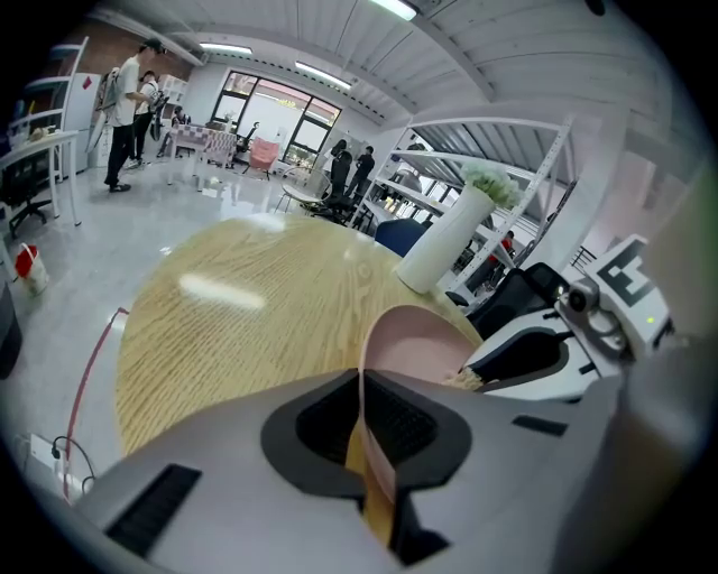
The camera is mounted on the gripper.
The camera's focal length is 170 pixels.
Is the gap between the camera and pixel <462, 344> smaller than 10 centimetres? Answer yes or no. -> no
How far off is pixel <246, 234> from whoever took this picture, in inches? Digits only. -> 8.2
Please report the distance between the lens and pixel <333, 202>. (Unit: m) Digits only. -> 2.389
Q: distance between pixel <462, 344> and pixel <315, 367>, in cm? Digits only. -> 17.7
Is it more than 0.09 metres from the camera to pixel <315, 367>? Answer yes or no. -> yes
